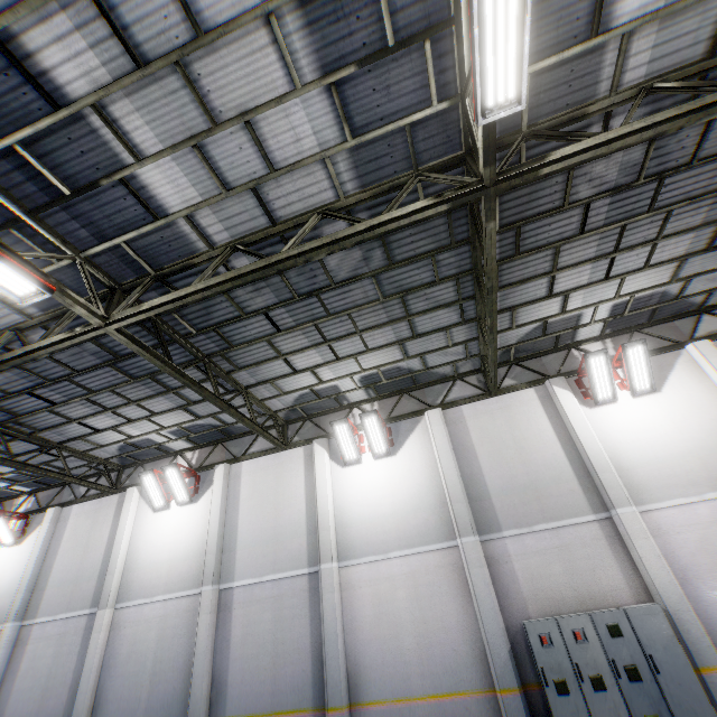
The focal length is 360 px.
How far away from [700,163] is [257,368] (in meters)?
11.3

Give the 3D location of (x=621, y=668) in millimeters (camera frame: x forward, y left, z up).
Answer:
(7238, -5304, -6254)

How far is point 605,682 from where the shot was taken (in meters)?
7.20

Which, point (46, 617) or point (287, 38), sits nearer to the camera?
point (287, 38)

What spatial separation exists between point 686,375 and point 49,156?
15.4 metres

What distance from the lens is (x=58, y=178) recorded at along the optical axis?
592 centimetres

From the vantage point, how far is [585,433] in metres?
10.1

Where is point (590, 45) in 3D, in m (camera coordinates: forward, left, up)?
(5.30, -3.44, 4.63)

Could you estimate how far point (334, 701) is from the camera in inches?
343

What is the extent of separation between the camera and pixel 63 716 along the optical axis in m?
10.7

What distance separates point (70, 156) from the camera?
568 cm

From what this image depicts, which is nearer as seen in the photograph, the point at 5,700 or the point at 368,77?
the point at 368,77

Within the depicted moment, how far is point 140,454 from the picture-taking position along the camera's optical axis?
1455 cm

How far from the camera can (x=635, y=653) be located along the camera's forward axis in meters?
7.28

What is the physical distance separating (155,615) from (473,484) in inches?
427

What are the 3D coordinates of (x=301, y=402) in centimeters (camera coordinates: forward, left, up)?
(1282, 202, -158)

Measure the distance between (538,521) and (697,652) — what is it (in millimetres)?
3499

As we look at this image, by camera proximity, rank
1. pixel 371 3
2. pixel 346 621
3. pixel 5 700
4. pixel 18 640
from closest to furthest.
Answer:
pixel 371 3 < pixel 346 621 < pixel 5 700 < pixel 18 640

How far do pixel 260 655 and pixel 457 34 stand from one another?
14214 millimetres

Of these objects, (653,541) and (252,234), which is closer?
(252,234)

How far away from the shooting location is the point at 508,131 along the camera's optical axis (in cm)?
621

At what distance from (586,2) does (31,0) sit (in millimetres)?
7103

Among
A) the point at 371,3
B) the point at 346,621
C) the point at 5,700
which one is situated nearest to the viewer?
the point at 371,3
